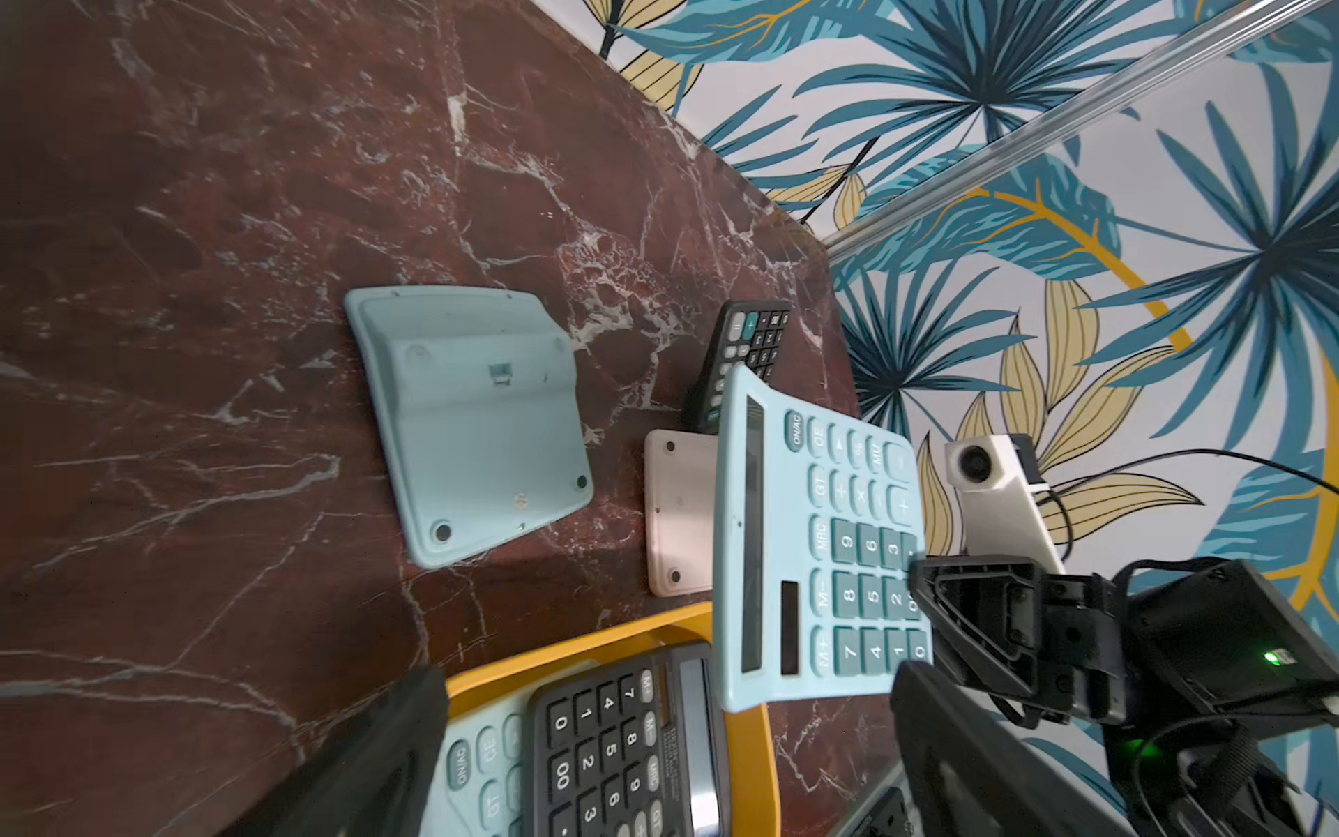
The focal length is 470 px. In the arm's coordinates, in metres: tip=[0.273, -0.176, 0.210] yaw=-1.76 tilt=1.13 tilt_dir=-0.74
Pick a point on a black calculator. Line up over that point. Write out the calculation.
Black calculator: at (625, 727)
Where the gripper would land: (353, 659)
Error right in the picture ≈ 0.133 m
Error up in the picture ≈ -0.036 m
Picture right, in the arm's axes = (cos(yaw), sin(yaw)) = (cos(-1.76), sin(-1.76)) = (-0.188, -0.982)
Picture up, in the arm's axes = (-sin(yaw), cos(yaw)) = (0.982, -0.188)
Move = error right × picture right + error up × picture up = 0.133 × (-0.188, -0.982) + (-0.036) × (0.982, -0.188) = (-0.060, -0.124) m
Target = tip + move = (0.273, -0.176) + (-0.060, -0.124) = (0.213, -0.300) m
Distance to move = √((-0.060)² + (-0.124)²) = 0.138 m
Lined up before moving (within 0.02 m)? 0.138 ≥ 0.02, so no
